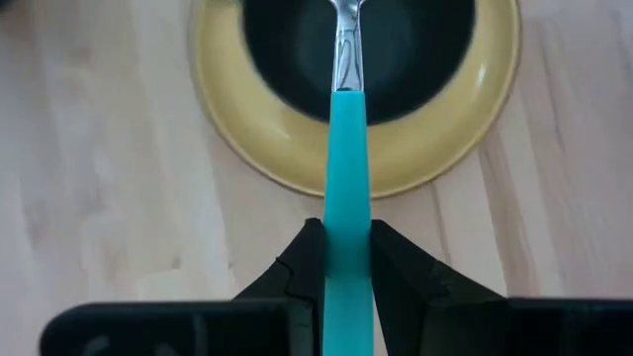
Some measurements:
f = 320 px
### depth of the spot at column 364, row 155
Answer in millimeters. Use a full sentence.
The camera sees the spot at column 364, row 155 at a depth of 97 millimeters.

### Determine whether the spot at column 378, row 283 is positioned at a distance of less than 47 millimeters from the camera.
No.

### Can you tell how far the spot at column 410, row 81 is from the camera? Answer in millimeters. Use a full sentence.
The spot at column 410, row 81 sits 233 millimeters from the camera.

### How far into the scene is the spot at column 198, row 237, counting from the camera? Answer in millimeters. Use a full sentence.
The spot at column 198, row 237 appears at a camera distance of 294 millimeters.

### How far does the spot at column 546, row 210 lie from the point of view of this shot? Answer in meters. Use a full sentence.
The spot at column 546, row 210 has a depth from the camera of 0.275 meters.

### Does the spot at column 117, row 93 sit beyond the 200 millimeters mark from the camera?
Yes.

